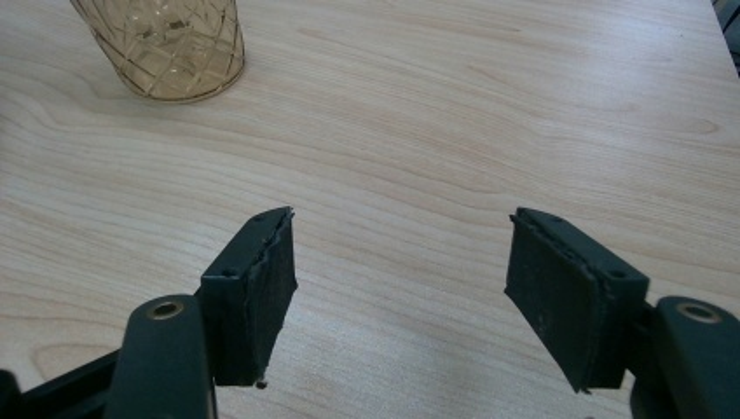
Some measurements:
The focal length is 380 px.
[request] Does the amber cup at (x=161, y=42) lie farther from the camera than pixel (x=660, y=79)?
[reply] no
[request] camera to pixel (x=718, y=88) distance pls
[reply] roughly 229 millimetres
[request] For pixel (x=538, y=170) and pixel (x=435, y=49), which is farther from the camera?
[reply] pixel (x=435, y=49)
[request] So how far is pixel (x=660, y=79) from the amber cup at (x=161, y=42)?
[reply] roughly 287 millimetres
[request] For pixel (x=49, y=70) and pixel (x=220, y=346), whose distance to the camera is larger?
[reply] pixel (x=49, y=70)
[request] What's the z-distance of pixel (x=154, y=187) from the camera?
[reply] roughly 174 millimetres
